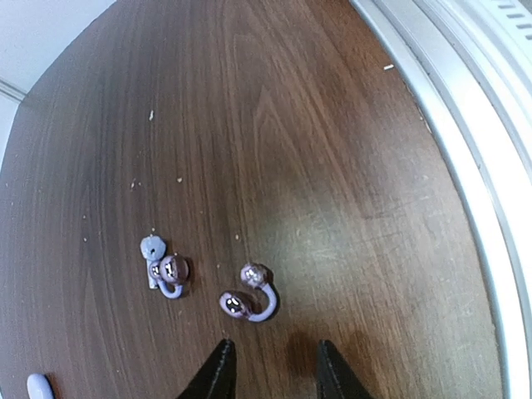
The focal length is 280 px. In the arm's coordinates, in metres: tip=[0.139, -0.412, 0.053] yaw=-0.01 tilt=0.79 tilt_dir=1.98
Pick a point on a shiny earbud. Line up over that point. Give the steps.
Shiny earbud: pixel (167, 270)
Where the gripper would land: (307, 335)
Gap right in the picture: about -0.076 m
Gap up in the picture: about 0.032 m
Picture right, in the arm's axes = (cos(yaw), sin(yaw)) = (cos(-0.01), sin(-0.01)) = (1.000, -0.010)
Picture up, in the arm's axes = (-sin(yaw), cos(yaw)) = (0.010, 1.000)
Move = gap right * picture right + gap up * picture up = -0.076 * (1.000, -0.010) + 0.032 * (0.010, 1.000) = (-0.076, 0.033) m
Goal = tip + move = (0.139, -0.412) + (-0.076, 0.033) = (0.063, -0.379) m
Distance to move = sqrt((-0.076)^2 + 0.033^2) = 0.083 m
Lined up before moving (within 0.02 m)? 0.083 >= 0.02, so no
